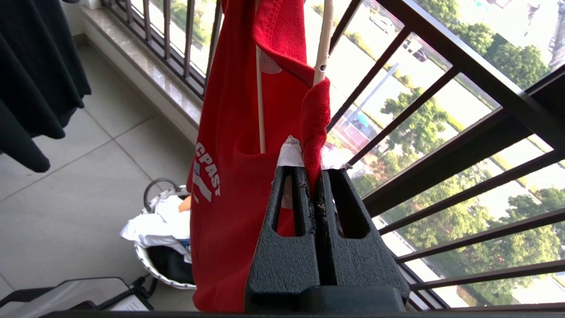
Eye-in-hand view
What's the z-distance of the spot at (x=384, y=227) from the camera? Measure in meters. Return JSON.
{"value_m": 0.873}

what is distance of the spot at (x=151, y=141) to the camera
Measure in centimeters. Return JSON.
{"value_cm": 136.8}

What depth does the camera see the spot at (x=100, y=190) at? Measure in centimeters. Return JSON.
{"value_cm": 122.1}

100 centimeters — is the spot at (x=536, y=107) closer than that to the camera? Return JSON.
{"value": true}

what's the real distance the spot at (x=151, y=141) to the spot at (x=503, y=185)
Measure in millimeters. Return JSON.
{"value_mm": 1334}

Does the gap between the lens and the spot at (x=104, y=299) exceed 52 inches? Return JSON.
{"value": false}

